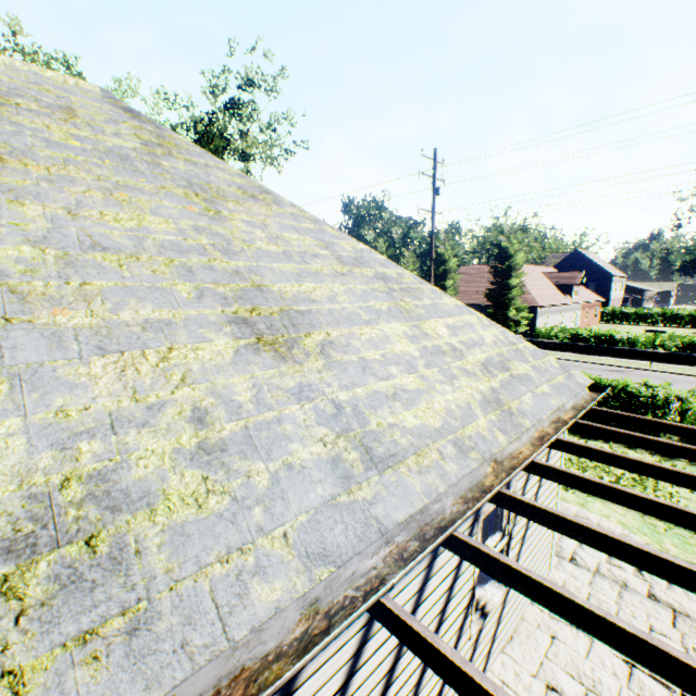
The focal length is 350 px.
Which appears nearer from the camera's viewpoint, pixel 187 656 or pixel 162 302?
pixel 187 656

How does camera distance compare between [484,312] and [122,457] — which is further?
[484,312]

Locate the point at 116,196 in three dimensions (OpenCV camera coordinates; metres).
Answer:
(-2.27, -1.49, 3.41)

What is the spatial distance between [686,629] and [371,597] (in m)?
6.44

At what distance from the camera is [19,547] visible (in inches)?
55.1

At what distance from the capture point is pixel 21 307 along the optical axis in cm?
214

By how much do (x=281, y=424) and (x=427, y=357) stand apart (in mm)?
2065

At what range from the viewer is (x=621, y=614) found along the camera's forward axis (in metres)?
5.36

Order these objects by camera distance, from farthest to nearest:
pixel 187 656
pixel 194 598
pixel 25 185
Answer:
pixel 25 185 > pixel 194 598 > pixel 187 656

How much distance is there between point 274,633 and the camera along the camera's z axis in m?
1.69

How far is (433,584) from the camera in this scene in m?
3.23

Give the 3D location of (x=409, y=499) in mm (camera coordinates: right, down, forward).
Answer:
(426, 1052, 2412)

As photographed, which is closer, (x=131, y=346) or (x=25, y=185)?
(x=131, y=346)

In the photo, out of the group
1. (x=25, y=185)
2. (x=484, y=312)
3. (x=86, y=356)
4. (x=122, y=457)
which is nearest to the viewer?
(x=122, y=457)

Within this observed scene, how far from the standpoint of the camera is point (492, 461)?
131 inches

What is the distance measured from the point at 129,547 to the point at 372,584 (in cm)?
131

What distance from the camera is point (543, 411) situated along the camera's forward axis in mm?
4184

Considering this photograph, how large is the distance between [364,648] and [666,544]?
7643 millimetres

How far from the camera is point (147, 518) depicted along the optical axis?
5.45ft

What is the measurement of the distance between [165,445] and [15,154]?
3.29 m

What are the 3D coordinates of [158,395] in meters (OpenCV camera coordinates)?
(-1.16, 0.29, 2.13)

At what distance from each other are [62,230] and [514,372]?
16.4ft

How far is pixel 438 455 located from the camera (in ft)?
9.36
